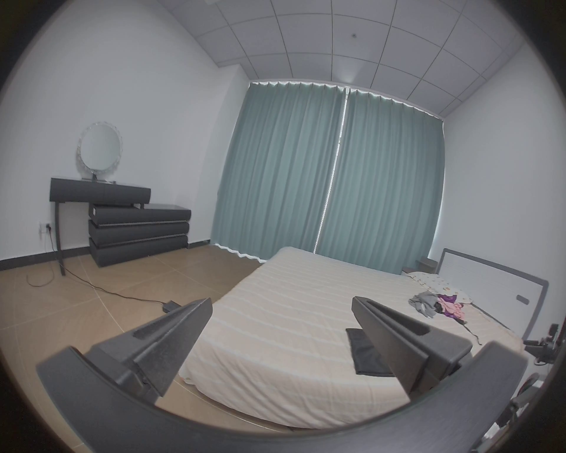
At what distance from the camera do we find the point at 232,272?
168.7cm

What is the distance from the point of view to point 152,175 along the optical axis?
144.0cm

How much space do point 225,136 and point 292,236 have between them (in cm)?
180.1

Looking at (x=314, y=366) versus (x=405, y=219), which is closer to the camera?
(x=314, y=366)

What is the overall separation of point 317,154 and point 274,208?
3.086ft

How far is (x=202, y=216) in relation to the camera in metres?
2.082

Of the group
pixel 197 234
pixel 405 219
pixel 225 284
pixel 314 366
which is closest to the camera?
pixel 314 366

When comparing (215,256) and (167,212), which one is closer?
(167,212)

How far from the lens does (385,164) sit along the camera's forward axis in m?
1.712

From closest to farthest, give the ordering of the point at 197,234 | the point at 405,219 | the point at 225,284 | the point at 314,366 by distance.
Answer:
the point at 314,366
the point at 225,284
the point at 405,219
the point at 197,234

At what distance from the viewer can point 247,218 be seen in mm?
2227

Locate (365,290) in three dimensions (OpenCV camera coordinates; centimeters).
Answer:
(57.0, 43.9, 92.4)

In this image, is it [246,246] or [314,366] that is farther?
[246,246]

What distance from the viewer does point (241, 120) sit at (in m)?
2.117

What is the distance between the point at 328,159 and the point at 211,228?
2040 mm

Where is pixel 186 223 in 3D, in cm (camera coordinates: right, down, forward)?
(-129.5, -4.6, 184.8)

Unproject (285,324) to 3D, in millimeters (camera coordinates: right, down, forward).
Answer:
(11, 356, 498)

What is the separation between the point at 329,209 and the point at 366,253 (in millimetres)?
781

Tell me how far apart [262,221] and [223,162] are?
3.669ft

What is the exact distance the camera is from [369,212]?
1816 millimetres

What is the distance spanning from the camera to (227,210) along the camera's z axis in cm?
228.1

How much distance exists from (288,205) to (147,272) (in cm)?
178.7

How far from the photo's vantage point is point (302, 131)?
1.925 metres
